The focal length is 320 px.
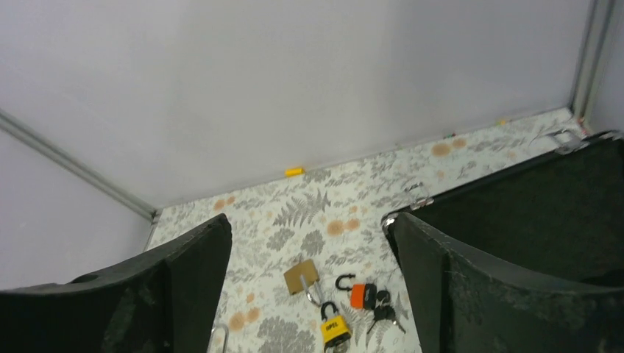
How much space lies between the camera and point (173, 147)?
817 millimetres

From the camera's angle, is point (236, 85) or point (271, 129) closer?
point (236, 85)

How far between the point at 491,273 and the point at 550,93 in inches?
28.92

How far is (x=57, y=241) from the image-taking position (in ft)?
2.650

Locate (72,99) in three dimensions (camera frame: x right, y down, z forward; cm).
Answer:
(-54.6, -18.1, 70.9)

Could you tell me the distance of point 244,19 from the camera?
551mm

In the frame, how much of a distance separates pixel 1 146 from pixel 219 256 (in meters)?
0.937

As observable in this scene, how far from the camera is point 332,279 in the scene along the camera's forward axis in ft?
2.090

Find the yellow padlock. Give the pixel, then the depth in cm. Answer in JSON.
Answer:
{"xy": [334, 329], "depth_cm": 54.9}

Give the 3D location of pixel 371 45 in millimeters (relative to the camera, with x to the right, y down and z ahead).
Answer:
(104, -245, 578)

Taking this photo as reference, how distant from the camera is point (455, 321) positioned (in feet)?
0.288

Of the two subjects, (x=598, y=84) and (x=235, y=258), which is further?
(x=235, y=258)

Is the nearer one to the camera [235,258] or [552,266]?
[552,266]

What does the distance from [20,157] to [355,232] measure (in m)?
0.831

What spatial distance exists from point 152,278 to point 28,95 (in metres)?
0.898

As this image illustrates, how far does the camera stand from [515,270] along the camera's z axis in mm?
80

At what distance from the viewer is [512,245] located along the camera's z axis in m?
0.424

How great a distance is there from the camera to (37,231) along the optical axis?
773 millimetres
